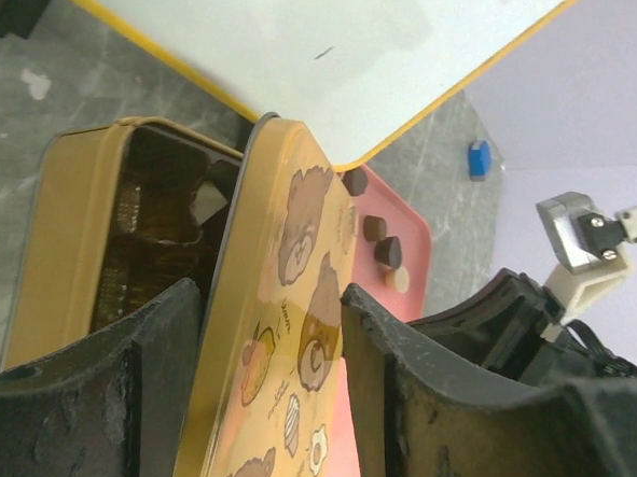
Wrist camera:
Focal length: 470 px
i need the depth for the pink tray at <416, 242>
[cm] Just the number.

53.7

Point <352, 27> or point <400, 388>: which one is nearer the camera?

point <400, 388>

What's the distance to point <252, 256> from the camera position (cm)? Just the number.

14.1

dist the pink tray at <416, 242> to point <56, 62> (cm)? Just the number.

41.6

